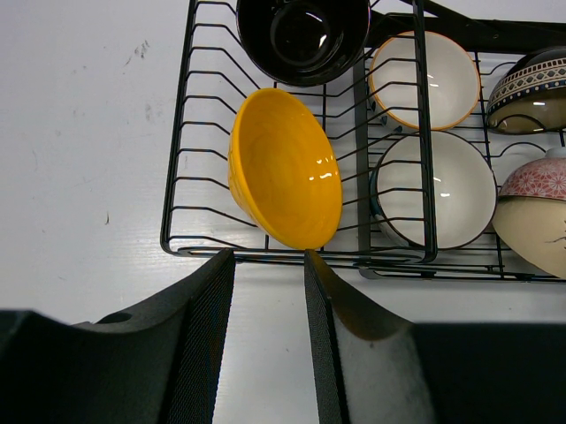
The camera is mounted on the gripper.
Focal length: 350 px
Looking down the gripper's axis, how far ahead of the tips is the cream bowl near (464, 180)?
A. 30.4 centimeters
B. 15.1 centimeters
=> B
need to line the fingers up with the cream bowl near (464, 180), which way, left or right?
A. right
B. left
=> A
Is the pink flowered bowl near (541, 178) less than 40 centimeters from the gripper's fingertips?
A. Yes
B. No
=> A
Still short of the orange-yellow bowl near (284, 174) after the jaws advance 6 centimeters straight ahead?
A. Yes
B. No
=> A
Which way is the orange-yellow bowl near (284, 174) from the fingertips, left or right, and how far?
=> Right: 0.6 centimeters
